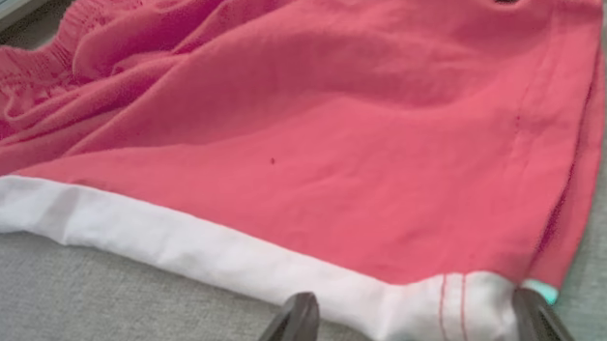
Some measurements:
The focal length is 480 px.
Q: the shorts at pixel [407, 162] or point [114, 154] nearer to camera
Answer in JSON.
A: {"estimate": "shorts at pixel [407, 162]"}
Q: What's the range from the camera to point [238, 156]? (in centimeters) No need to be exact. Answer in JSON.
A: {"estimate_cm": 18}
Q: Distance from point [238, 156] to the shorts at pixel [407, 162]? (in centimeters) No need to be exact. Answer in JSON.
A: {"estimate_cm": 6}
